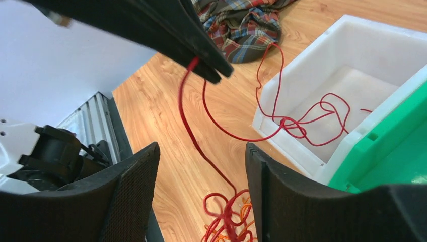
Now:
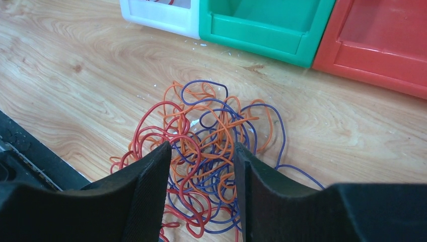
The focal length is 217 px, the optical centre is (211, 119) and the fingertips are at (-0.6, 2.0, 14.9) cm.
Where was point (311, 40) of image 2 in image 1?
out of view
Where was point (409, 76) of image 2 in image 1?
out of view
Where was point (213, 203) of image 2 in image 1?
out of view
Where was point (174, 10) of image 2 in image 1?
[306, 153]
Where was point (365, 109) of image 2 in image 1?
out of view
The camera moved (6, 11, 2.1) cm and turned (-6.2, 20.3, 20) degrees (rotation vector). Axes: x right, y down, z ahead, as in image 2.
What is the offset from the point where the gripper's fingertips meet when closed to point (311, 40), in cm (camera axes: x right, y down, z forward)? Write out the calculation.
In image 1: out of view, so can't triangulate
Estimated depth ≈ 18.2 cm
Right of the camera = (x - centre x) * depth / focal length = (311 - 211) * 18.2 / 217 = 8.4 cm
Down from the camera = (y - centre y) * depth / focal length = (40 - 119) * 18.2 / 217 = -6.6 cm
From the fingertips = (right, down, depth) - fingertips = (8.4, -6.6, 18.2) - (-0.6, 2.0, 14.9) = (9.0, -8.6, 3.3) cm
Between the fingers? no
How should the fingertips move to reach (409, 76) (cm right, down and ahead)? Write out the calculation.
In image 1: out of view, so can't triangulate
Estimated depth ≈ 16.3 cm
Right of the camera = (x - centre x) * depth / focal length = (409 - 211) * 16.3 / 217 = 14.9 cm
Down from the camera = (y - centre y) * depth / focal length = (76 - 119) * 16.3 / 217 = -3.2 cm
From the fingertips = (right, down, depth) - fingertips = (14.9, -3.2, 16.3) - (-0.6, 2.0, 14.9) = (15.5, -5.2, 1.4) cm
Between the fingers? no
